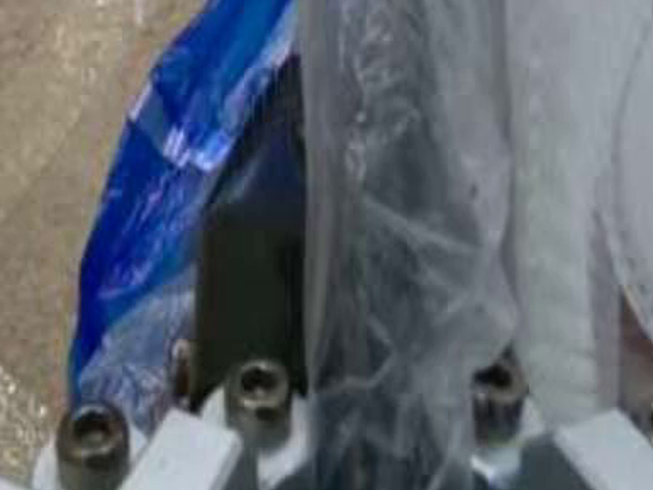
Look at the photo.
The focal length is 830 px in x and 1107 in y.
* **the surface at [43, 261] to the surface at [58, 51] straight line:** 10.2 cm
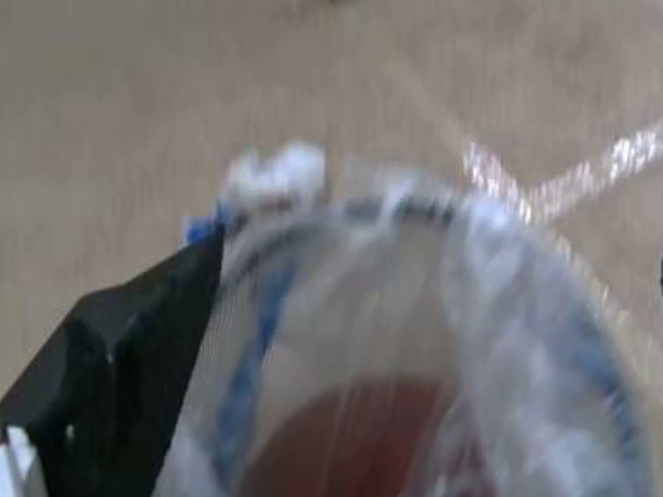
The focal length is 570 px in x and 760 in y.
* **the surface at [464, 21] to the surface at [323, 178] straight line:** 42.8 cm
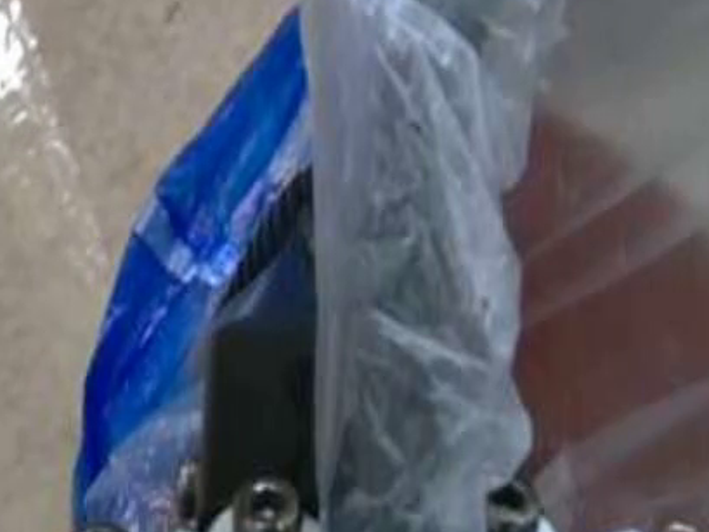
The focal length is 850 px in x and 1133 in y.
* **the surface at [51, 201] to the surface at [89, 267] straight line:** 3.7 cm
